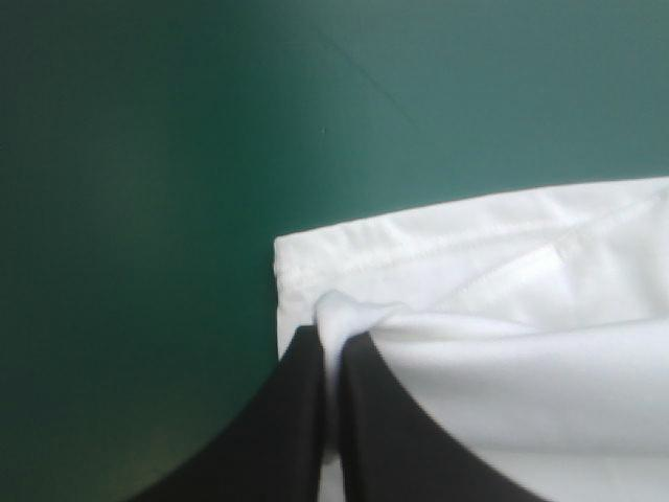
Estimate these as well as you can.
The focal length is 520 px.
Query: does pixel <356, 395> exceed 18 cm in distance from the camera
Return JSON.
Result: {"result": false}
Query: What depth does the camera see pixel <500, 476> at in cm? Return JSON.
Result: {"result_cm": 6.4}
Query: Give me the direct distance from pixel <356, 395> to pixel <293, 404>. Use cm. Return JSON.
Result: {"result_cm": 1.1}
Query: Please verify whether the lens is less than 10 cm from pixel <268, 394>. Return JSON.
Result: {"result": true}
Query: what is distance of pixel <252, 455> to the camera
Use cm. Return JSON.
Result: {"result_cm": 6.8}
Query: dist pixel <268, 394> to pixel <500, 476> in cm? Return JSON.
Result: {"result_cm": 3.8}
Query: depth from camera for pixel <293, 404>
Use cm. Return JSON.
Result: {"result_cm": 8.2}
